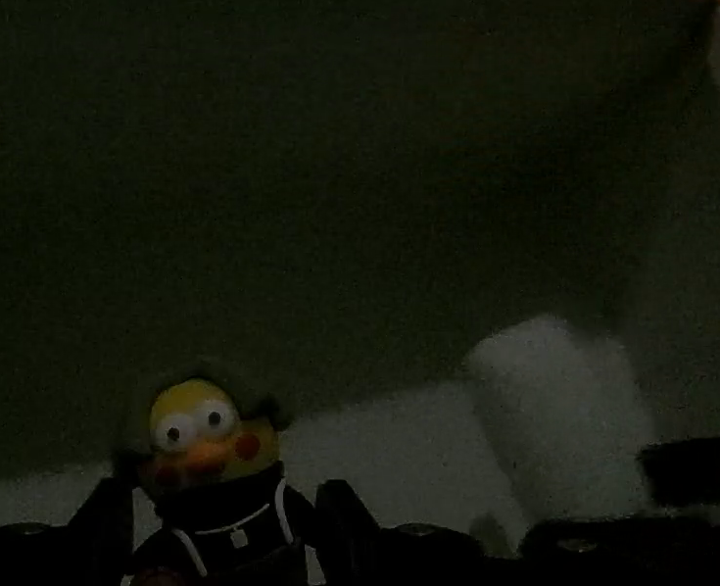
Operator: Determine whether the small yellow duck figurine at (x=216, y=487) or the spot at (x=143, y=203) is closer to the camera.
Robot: small yellow duck figurine at (x=216, y=487)
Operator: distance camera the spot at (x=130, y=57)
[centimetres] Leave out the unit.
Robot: 17.9
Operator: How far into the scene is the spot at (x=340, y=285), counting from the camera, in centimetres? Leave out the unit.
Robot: 29.1
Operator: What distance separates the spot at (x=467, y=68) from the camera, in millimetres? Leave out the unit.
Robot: 237
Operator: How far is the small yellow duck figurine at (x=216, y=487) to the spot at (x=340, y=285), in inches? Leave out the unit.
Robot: 6.7
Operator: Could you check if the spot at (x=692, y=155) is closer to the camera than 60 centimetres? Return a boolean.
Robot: true
